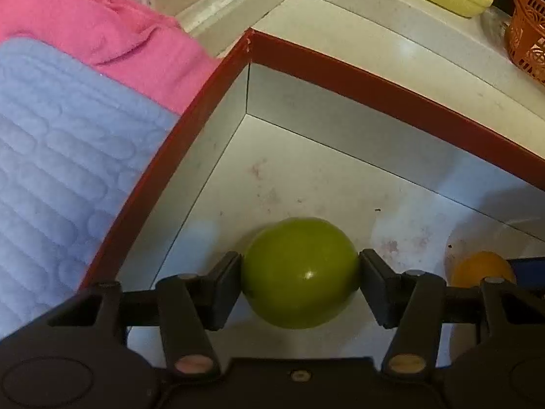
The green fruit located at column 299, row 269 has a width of 1.8 inches.
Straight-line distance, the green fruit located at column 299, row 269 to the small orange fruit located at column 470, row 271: 3.9 inches.
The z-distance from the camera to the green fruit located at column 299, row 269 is 5.0 inches.
